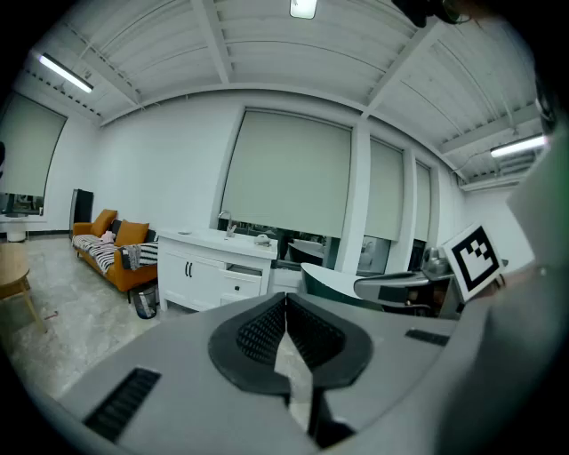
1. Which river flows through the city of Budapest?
The Danube
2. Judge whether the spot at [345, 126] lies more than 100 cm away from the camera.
yep
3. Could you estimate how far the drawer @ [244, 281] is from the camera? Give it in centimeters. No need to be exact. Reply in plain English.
Somewhere near 85 cm.
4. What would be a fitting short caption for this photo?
Gripper's fisheye view of a bright room
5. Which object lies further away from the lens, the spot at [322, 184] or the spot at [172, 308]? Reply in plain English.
The spot at [322, 184] is more distant.
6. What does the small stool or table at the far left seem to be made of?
Light-coloured wood
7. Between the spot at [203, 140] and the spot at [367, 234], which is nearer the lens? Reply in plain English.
It looks like the spot at [203, 140] is nearer.
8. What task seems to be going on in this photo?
A gripper is being held or moved through a room, with no clear task under way.
